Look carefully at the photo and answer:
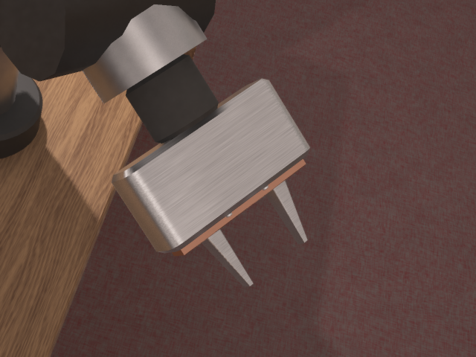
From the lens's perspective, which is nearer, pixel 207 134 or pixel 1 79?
pixel 207 134

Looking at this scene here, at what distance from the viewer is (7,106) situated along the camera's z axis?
3.136 feet

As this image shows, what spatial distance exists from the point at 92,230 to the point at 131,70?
37.0 centimetres

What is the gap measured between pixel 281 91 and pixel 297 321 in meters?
0.724

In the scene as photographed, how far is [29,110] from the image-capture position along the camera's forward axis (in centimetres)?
97.1

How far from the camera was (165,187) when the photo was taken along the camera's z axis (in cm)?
59.8

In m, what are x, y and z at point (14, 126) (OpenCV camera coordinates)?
(-0.231, -0.054, 0.948)

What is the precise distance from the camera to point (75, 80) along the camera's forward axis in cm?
107.8

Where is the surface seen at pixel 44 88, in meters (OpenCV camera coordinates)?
(-0.222, -0.103, 1.053)

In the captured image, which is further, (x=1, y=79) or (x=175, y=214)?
(x=1, y=79)

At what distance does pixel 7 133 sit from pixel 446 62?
6.346ft

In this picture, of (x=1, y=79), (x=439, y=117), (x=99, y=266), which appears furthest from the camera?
(x=439, y=117)

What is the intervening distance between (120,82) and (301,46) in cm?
195.9

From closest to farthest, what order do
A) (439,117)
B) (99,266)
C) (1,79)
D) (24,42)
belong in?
1. (24,42)
2. (1,79)
3. (99,266)
4. (439,117)

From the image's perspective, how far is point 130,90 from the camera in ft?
2.009

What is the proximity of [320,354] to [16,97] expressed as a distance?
3.277ft

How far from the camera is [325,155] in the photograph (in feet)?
7.261

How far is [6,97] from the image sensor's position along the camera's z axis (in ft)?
3.093

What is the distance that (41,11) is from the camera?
0.565 m

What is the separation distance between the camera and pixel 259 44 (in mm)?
2462

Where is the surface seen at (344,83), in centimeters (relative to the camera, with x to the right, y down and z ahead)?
(28.4, -25.2, 244.4)

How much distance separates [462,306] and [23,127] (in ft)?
4.252
